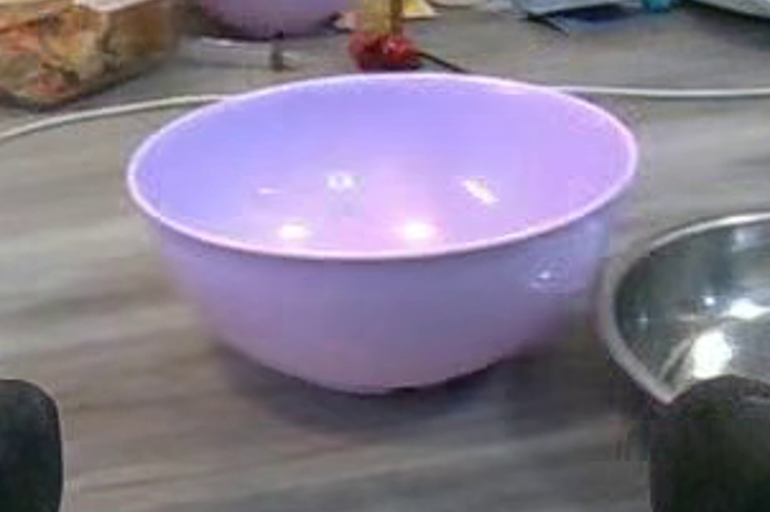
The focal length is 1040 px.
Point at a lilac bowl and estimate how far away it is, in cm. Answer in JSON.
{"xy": [378, 212], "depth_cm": 34.6}
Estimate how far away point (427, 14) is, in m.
0.67
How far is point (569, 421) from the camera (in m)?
0.28
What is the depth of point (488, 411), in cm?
29.2
